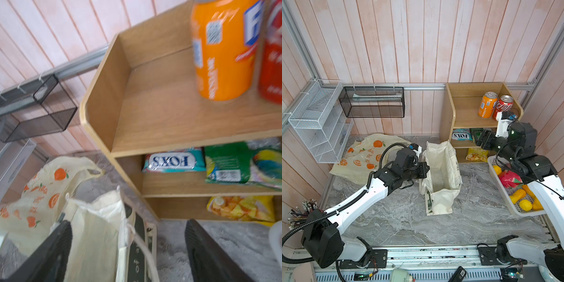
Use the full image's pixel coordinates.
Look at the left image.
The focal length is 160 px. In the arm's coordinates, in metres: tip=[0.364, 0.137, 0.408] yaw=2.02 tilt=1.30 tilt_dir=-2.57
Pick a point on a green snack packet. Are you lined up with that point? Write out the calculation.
Green snack packet: pixel (249, 163)
Spot straight below the gripper: (159, 255)
Offset right in the picture ≈ 0.149 m
Offset up in the picture ≈ 0.131 m
Picture right, in the arm's axes = (cos(yaw), sin(yaw)) = (cos(2.02), sin(2.02)) = (-0.434, 0.901)
Picture up, in the arm's axes = (-sin(yaw), cos(yaw)) = (-0.901, -0.434)
Move = offset right * picture right + offset up * picture up = 0.149 * (-0.434, 0.901) + 0.131 * (-0.901, -0.434) = (-0.183, 0.077) m
Goal = tip + move = (0.364, 0.137) + (-0.183, 0.077) = (0.181, 0.214) m
Distance to move = sqrt((-0.183)^2 + 0.077^2) = 0.199 m
Lined up (within 0.02 m)? 0.199 >= 0.02, so no
